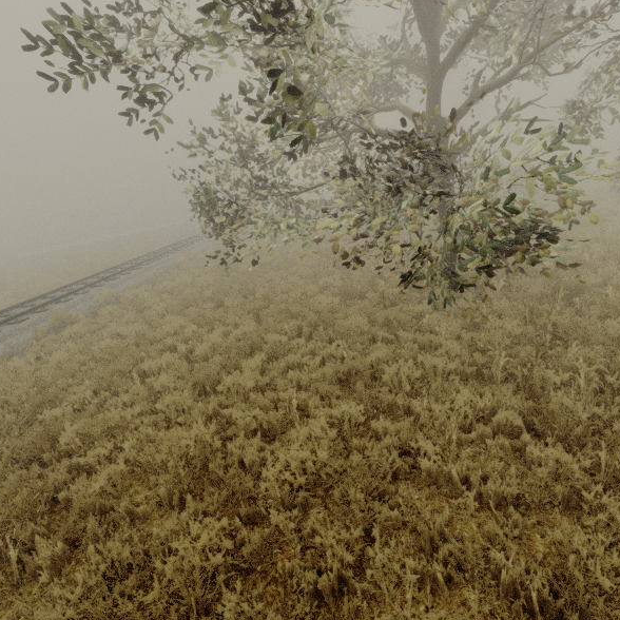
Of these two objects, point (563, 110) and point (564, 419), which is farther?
point (563, 110)

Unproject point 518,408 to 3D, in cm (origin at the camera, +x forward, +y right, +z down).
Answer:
(465, 282, 133)

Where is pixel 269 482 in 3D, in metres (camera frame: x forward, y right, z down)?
(3.95, -0.47, 1.99)

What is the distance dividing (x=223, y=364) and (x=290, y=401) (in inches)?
87.1

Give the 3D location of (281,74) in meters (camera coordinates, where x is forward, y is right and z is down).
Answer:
(3.55, -0.31, -2.53)

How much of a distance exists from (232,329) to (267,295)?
213cm

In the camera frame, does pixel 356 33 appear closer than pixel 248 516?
No

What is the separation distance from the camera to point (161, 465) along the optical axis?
4622 mm

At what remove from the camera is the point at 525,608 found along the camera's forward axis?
300cm

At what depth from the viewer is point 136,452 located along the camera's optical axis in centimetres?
525

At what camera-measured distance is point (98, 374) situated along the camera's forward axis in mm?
7176

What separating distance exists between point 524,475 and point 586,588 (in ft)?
3.49

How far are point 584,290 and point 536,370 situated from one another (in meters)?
4.44

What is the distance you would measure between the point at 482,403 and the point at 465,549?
211 cm

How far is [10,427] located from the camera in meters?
6.14

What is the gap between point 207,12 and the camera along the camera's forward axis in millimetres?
3281

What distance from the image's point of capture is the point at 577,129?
130 inches

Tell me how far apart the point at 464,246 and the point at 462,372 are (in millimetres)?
2598

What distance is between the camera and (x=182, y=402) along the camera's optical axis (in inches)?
233

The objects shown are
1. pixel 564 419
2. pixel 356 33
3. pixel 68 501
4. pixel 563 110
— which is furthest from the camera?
pixel 356 33

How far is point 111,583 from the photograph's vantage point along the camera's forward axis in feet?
11.5

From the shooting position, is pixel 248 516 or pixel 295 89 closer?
pixel 295 89

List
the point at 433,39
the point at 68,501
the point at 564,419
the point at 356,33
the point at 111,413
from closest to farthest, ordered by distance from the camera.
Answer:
the point at 564,419, the point at 68,501, the point at 111,413, the point at 433,39, the point at 356,33
